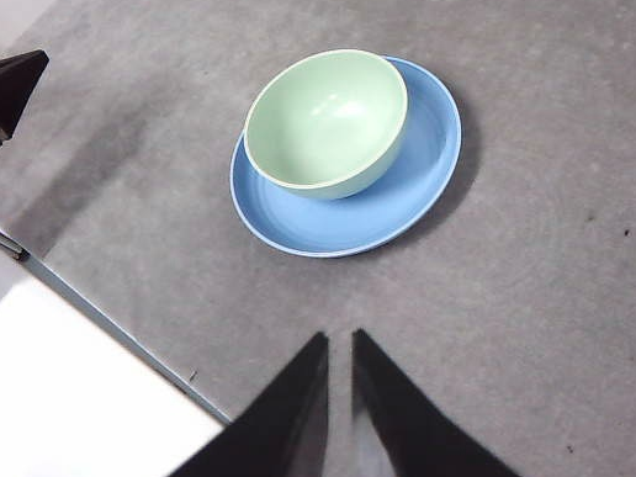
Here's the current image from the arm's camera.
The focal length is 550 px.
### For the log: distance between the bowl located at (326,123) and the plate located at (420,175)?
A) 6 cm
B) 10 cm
B

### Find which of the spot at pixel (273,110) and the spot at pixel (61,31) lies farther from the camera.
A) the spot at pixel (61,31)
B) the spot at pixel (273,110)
A

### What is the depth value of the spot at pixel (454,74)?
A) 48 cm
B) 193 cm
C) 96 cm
A

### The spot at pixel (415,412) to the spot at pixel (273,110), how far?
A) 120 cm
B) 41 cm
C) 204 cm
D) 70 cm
B

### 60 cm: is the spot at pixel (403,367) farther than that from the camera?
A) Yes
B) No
B

